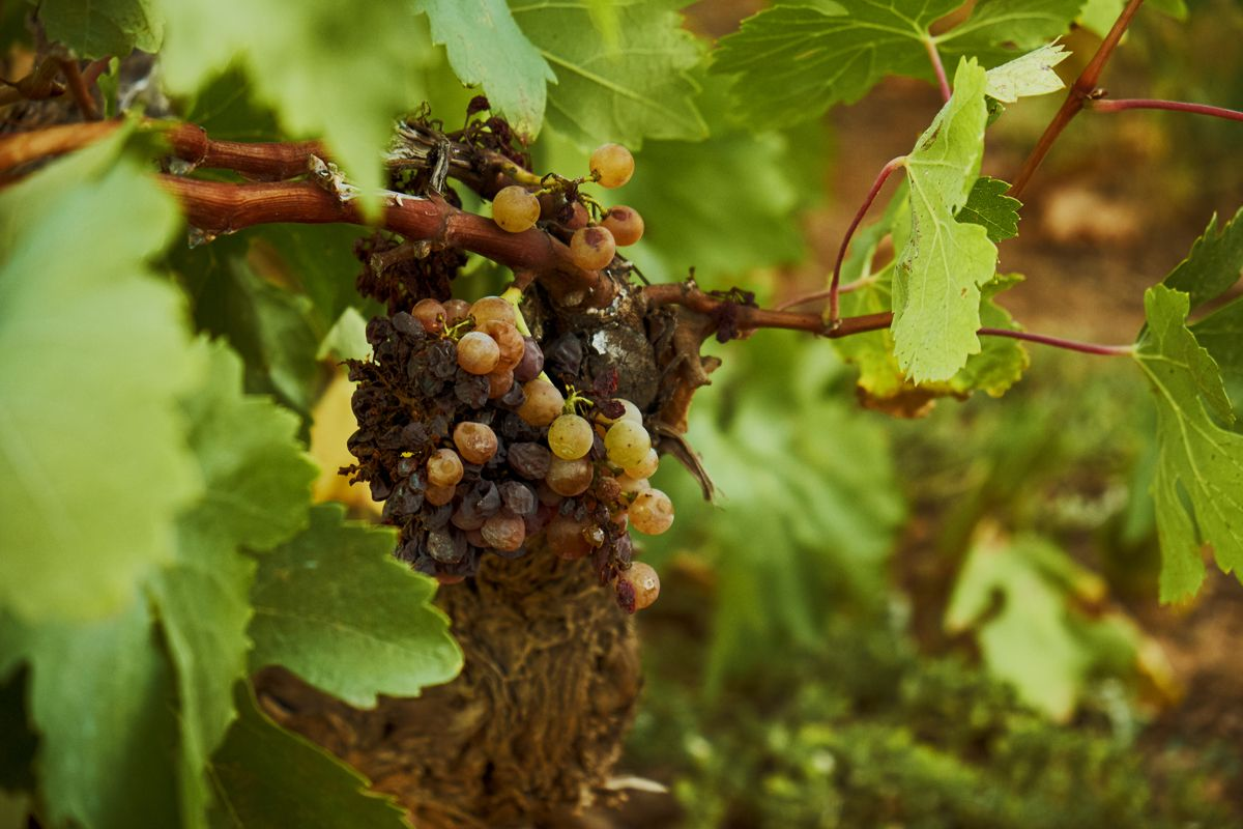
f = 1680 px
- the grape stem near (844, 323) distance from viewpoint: 61.4 centimetres
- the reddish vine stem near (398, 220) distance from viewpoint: 53.3 centimetres
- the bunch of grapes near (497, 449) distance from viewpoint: 53.4 centimetres
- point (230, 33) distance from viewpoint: 42.5 centimetres
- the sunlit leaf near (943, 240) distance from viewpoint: 53.3 centimetres
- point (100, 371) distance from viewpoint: 40.3 centimetres
